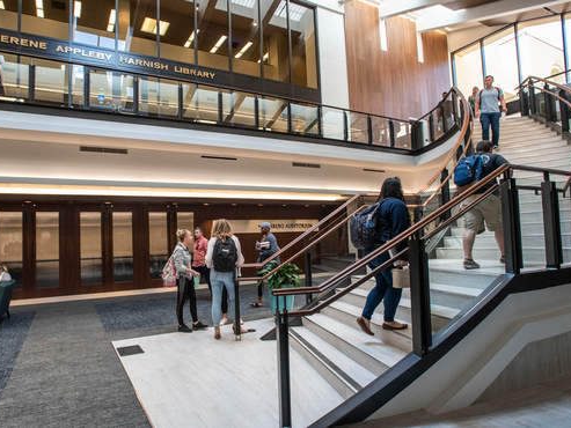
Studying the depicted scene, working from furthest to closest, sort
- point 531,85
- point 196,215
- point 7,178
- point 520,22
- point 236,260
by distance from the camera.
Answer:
point 520,22 → point 196,215 → point 531,85 → point 7,178 → point 236,260

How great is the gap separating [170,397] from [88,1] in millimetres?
12035

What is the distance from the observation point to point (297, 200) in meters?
12.1

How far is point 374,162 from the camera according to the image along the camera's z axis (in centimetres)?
1068

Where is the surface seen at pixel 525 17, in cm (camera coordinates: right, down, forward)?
(960, -798, 1591)

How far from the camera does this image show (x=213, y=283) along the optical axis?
5.11m

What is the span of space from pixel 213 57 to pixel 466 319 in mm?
11735

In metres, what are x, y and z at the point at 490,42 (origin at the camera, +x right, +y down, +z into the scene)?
(8.77, -7.47, 16.83)

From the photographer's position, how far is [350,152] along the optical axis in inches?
398

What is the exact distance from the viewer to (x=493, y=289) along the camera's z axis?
348cm

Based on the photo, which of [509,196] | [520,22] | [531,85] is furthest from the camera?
[520,22]

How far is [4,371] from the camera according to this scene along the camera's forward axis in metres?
3.85

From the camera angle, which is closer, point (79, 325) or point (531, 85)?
point (79, 325)

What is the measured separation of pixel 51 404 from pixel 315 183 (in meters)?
8.68

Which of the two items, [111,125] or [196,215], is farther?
[196,215]

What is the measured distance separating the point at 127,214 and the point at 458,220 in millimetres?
8948

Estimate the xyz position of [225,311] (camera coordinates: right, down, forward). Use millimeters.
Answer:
(-986, 1563, 5731)

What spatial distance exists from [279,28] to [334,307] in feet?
37.9

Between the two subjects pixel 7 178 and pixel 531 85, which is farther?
pixel 531 85

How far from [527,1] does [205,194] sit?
40.0ft

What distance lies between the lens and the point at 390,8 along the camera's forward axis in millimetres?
14205

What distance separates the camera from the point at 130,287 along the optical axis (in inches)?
393

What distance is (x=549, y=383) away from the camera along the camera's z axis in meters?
3.85
